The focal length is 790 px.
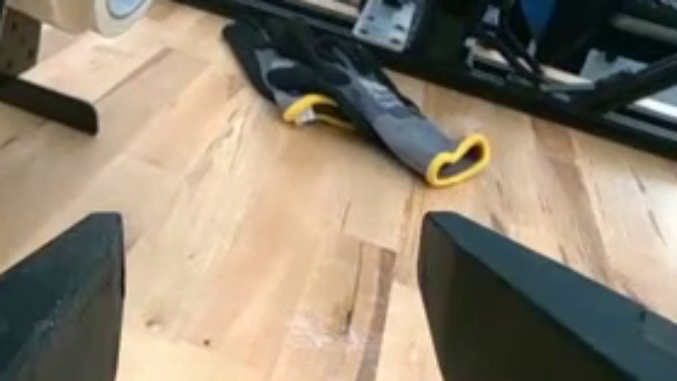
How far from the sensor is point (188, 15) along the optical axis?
0.72 metres

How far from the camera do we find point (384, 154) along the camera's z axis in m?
0.58

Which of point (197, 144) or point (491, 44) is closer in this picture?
point (197, 144)

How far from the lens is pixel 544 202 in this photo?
1.931 feet

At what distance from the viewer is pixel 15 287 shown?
0.08 metres

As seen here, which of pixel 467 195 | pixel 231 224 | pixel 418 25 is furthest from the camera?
pixel 418 25

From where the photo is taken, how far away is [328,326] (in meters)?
0.39

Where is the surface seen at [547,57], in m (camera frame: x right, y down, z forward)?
(0.332, -0.220, 1.328)

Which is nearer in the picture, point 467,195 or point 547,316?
point 547,316

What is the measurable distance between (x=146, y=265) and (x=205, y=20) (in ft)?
1.29

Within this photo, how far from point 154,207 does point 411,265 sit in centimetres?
14.9

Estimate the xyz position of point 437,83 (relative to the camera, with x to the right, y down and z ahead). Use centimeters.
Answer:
(9.0, -10.1, 75.5)

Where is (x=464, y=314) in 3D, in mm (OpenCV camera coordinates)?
(14, 14, 98)

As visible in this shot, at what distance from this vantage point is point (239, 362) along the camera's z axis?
0.35 metres

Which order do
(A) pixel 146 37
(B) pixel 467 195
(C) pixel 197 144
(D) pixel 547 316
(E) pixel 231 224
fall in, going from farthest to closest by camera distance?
(A) pixel 146 37 → (B) pixel 467 195 → (C) pixel 197 144 → (E) pixel 231 224 → (D) pixel 547 316

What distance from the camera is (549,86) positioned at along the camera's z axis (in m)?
0.77

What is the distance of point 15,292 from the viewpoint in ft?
0.25

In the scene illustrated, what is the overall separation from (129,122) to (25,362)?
1.511ft

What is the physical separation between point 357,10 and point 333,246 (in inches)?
17.53

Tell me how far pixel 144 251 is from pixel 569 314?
0.34m

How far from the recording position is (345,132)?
59.0 centimetres

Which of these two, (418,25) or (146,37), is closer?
(146,37)

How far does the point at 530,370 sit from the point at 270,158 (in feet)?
1.46
